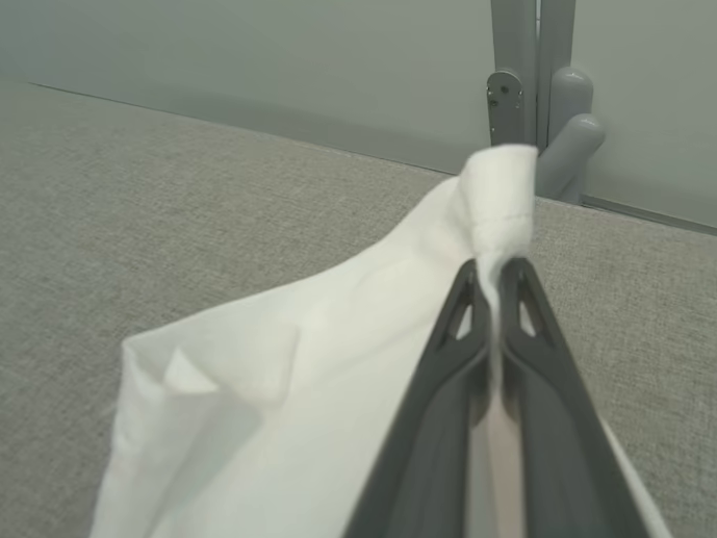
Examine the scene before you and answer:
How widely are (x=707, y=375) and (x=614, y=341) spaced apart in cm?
2.8

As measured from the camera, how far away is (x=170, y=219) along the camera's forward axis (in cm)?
21.8

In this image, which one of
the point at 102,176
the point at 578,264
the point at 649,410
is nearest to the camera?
the point at 649,410

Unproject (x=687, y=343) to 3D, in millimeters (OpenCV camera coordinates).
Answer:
(100, 24, 141)

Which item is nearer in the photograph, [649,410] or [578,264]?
[649,410]

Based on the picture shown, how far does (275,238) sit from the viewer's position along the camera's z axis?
0.20 m

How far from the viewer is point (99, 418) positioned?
0.555 feet

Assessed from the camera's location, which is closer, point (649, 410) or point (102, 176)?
point (649, 410)

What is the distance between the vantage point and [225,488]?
0.494 ft

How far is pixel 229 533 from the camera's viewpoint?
0.14 metres

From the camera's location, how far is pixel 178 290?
192 millimetres

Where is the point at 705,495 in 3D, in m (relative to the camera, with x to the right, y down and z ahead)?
(0.085, 0.057, 0.114)

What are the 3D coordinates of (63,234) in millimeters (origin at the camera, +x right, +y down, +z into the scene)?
(-113, -14, 225)

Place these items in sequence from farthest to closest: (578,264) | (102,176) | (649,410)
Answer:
(102,176)
(578,264)
(649,410)

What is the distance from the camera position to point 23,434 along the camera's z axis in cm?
17.3

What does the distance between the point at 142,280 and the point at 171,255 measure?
1.3cm

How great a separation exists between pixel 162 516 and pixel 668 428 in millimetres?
137

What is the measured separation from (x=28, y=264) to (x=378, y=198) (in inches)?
5.19

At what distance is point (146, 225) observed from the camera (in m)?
0.22

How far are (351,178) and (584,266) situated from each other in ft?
0.35

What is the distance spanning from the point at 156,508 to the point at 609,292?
0.15m

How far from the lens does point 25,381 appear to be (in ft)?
0.60
